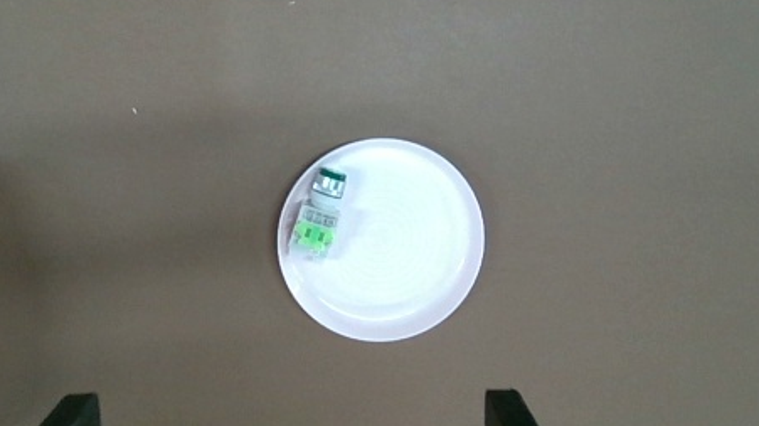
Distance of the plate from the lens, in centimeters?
60.0 centimetres from the camera.
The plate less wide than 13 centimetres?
No.
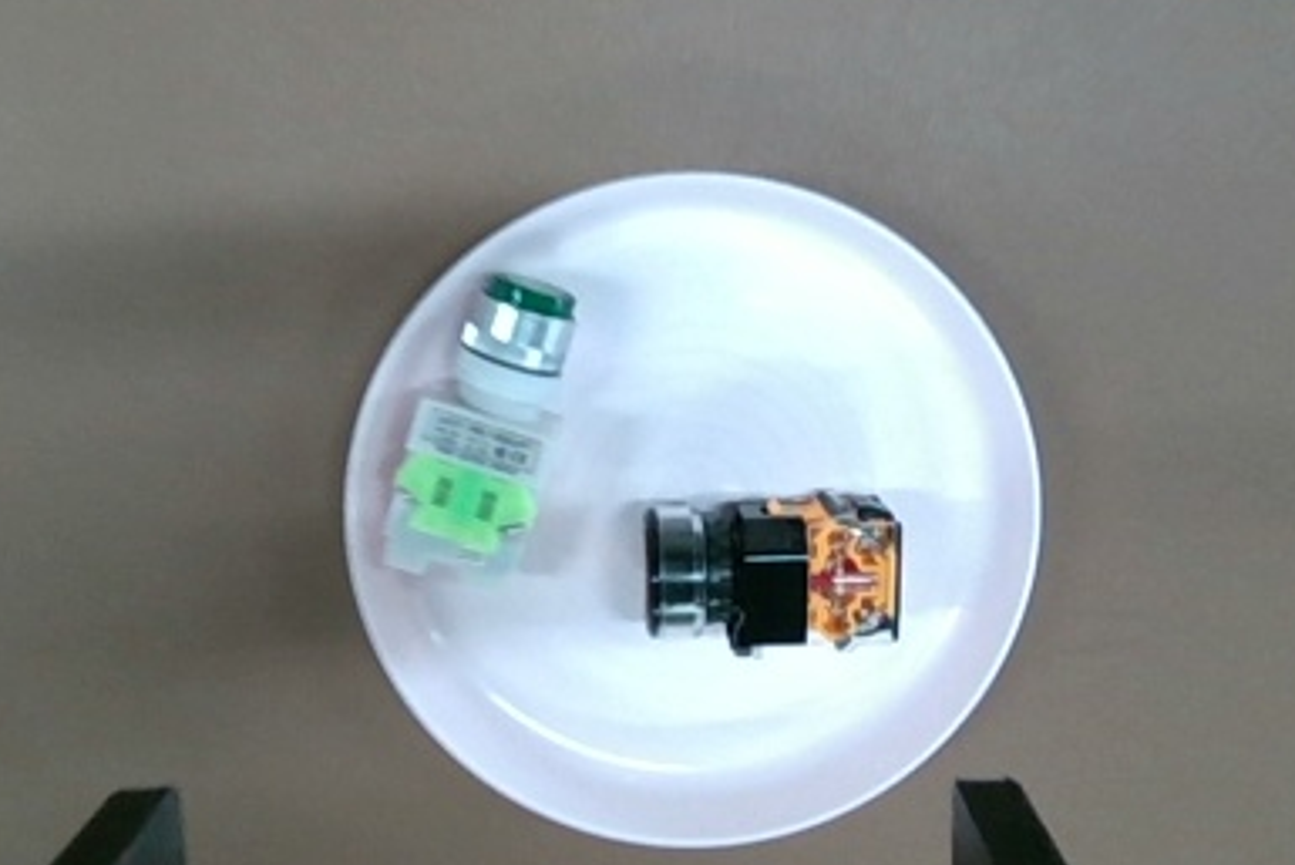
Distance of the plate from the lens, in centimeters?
35.6 centimetres from the camera.
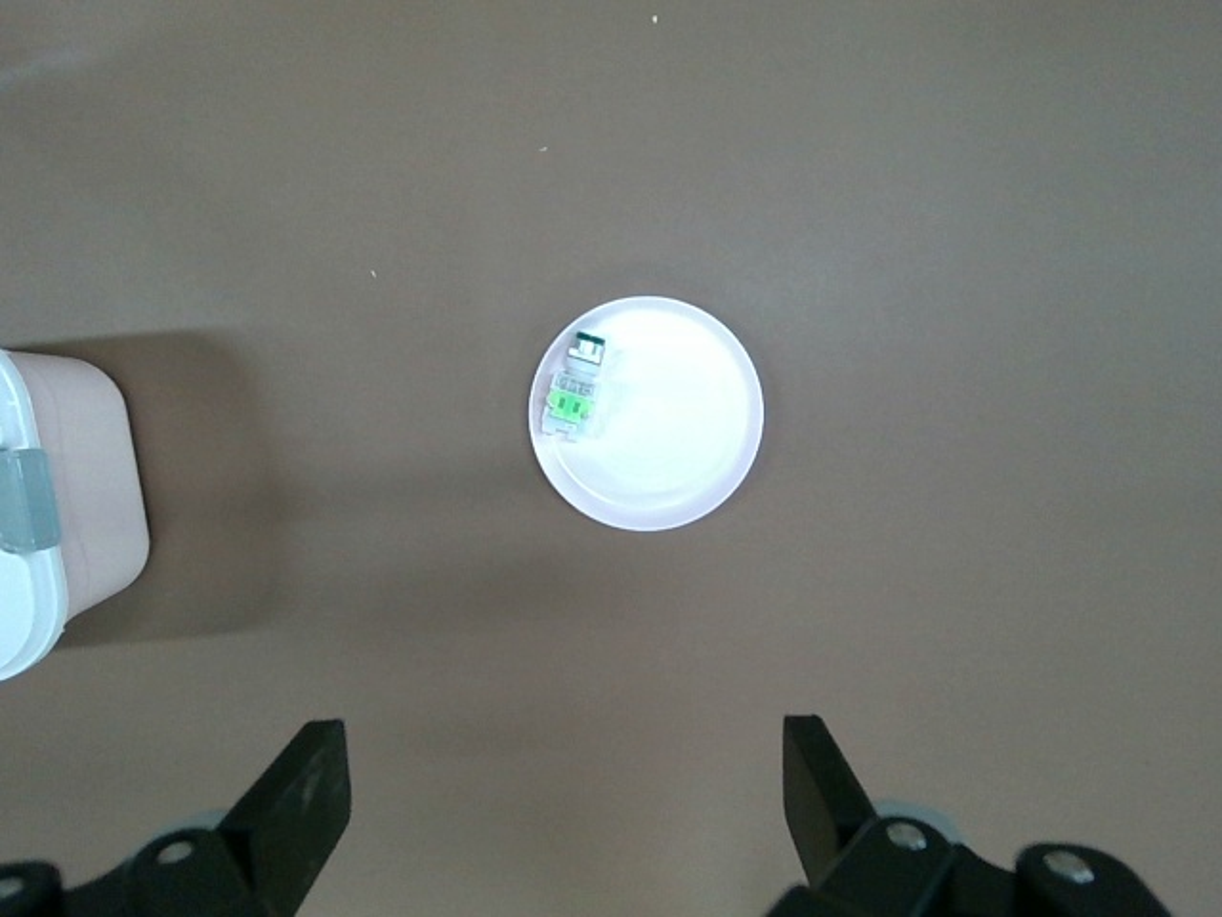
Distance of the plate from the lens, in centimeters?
60.2 centimetres from the camera.
